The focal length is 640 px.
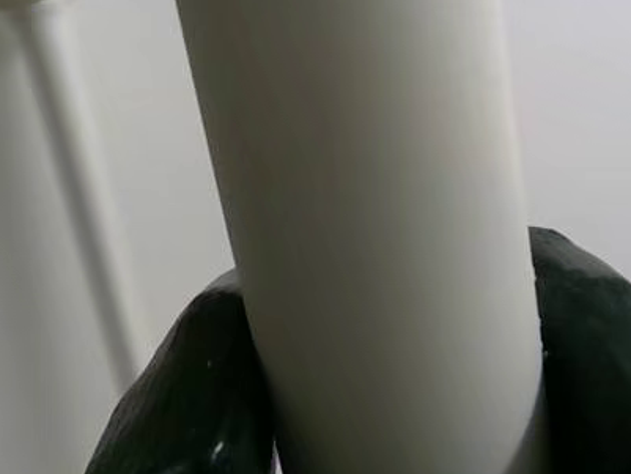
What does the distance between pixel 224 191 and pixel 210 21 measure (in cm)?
1.7

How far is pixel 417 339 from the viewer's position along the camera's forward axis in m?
0.059

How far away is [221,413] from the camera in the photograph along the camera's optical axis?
63 millimetres

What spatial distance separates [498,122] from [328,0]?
2.0cm

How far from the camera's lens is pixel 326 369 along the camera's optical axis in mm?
62

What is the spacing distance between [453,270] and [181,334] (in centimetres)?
3.2

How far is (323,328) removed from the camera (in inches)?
2.40

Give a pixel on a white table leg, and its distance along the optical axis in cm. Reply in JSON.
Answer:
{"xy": [350, 199], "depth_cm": 5.7}

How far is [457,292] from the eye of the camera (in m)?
0.059

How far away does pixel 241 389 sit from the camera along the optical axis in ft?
0.214

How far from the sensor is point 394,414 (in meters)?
0.062

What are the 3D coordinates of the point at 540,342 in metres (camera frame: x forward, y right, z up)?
(0.065, 0.023, -0.011)

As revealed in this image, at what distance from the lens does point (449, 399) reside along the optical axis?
0.199 ft

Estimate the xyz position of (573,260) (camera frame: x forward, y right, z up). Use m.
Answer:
(0.071, 0.029, -0.003)

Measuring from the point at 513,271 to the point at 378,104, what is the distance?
0.021 meters
